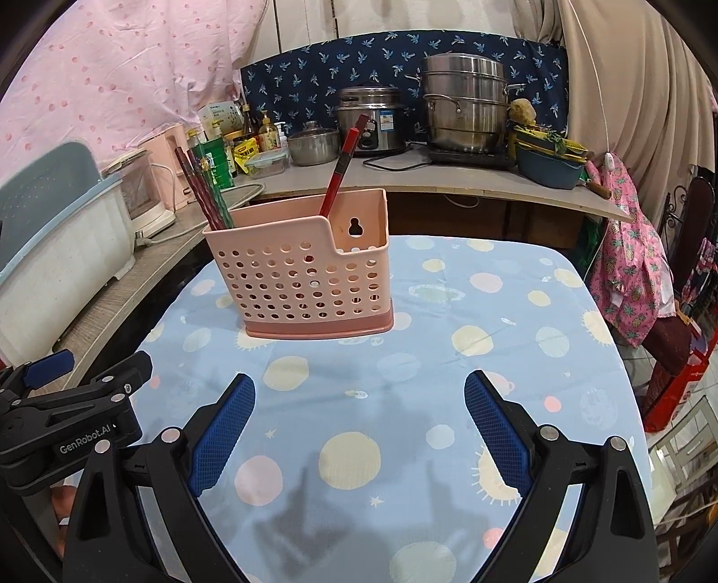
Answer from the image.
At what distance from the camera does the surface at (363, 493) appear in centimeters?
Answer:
18.2
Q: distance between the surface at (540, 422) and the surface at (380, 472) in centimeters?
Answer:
15.1
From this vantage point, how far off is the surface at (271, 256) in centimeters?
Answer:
25.2
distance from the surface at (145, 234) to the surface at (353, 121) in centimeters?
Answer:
71.2
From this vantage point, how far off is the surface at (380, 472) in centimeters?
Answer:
19.5
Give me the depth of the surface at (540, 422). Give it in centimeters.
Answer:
19.9
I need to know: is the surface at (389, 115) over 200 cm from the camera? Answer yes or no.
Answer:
no
